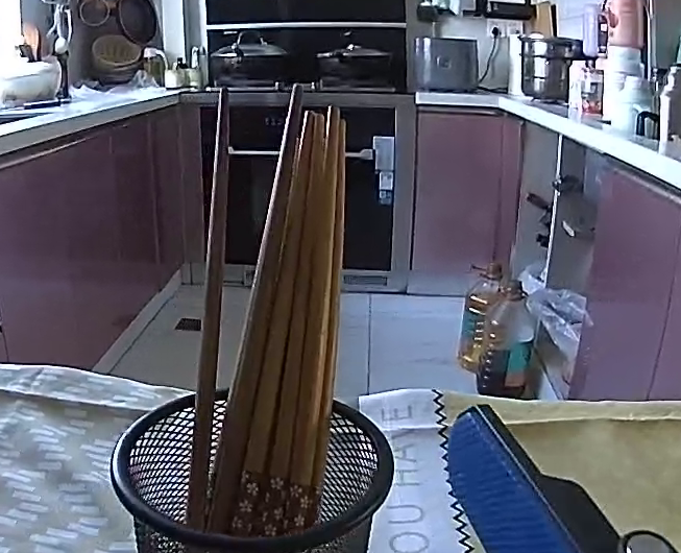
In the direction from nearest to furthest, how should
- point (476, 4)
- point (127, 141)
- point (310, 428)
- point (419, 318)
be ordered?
point (310, 428)
point (127, 141)
point (419, 318)
point (476, 4)

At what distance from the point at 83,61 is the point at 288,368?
2.641 metres

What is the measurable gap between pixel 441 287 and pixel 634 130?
127.2 centimetres

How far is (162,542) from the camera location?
16.3cm

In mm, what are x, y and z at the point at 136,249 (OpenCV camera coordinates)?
(-652, -84, 1978)

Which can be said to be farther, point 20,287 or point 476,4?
point 476,4

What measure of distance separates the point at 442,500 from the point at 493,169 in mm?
2153

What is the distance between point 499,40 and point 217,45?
1.249 meters

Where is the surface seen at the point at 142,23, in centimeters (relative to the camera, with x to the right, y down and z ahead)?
(-85.7, -114.5, 262.5)

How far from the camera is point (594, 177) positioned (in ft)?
4.835

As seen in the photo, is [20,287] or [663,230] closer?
[663,230]

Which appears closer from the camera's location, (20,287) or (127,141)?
(20,287)

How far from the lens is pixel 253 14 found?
2575 millimetres

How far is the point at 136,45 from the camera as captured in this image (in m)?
2.598

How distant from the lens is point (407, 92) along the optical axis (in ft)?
7.888

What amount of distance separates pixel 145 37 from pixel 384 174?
1.269 metres

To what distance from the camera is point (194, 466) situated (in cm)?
21.2

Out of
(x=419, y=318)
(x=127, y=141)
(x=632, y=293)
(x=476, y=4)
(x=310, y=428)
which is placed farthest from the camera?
(x=476, y=4)

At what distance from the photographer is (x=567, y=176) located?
5.442ft

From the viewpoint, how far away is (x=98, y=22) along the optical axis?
2.480 meters

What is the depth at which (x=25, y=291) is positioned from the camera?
4.123 feet

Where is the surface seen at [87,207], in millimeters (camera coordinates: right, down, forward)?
(-658, -181, 1573)

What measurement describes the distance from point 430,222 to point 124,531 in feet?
7.274
